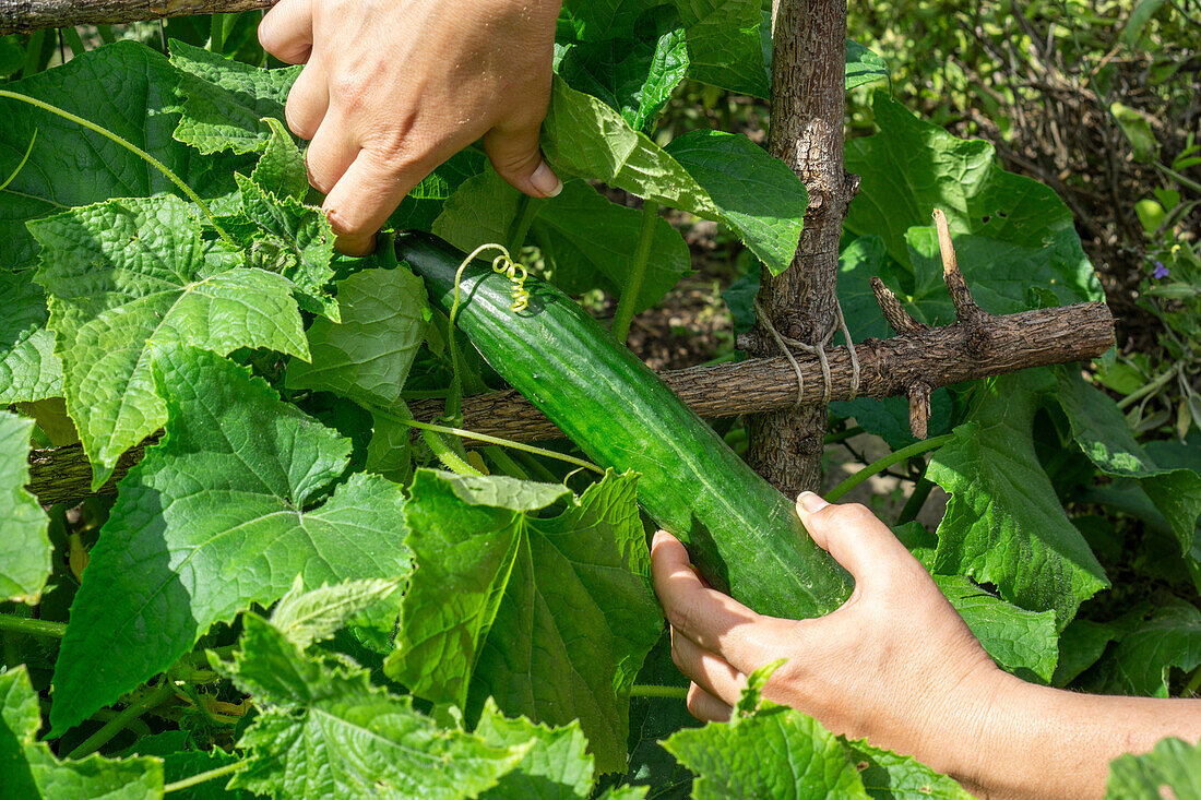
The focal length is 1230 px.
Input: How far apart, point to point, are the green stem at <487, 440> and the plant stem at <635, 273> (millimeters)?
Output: About 149mm, straight-line.
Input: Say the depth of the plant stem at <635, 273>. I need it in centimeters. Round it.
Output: Approximately 65cm.
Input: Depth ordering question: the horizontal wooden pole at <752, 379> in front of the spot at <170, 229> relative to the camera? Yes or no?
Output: no
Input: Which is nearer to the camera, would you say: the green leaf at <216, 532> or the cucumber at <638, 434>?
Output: It's the green leaf.
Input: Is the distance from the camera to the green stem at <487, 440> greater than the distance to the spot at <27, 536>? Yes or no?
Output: yes
